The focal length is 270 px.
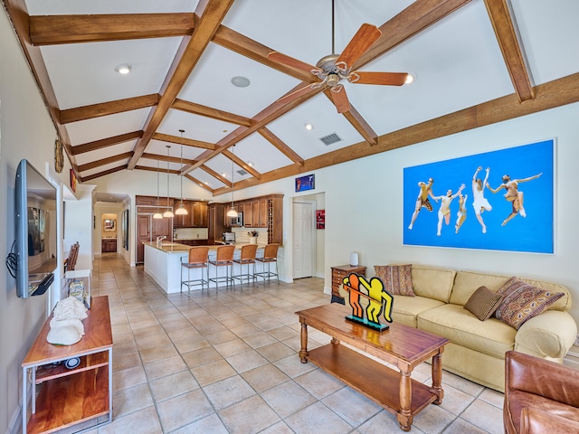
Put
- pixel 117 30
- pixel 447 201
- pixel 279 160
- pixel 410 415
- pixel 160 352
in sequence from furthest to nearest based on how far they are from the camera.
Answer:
pixel 279 160
pixel 447 201
pixel 160 352
pixel 117 30
pixel 410 415

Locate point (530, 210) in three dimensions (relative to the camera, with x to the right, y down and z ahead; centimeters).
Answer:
(274, -8, 311)

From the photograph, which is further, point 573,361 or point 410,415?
point 573,361

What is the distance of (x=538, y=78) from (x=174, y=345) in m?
5.18

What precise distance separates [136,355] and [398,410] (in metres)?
2.79

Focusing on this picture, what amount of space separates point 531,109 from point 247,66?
3447 millimetres

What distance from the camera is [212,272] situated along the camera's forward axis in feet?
21.6

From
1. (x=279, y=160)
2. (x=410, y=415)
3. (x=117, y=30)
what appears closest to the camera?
(x=410, y=415)

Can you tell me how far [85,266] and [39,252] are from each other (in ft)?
22.3

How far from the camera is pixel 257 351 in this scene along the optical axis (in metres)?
3.23

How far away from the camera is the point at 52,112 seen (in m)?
3.21

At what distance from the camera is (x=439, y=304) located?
340 centimetres

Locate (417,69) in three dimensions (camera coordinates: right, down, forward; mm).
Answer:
(1532, -1770, 3277)

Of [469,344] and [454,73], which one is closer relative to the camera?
[469,344]

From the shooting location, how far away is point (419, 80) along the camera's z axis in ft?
11.3

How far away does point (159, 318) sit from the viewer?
14.2 feet

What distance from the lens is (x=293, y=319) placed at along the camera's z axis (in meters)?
4.28

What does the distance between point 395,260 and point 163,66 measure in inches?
173

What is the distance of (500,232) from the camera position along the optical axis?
3.34 metres

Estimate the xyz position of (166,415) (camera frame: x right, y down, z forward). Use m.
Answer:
(-0.96, 1.56, 2.15)

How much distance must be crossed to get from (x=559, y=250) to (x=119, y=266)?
11243mm

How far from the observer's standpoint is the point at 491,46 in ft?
9.25

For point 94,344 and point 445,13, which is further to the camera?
point 445,13
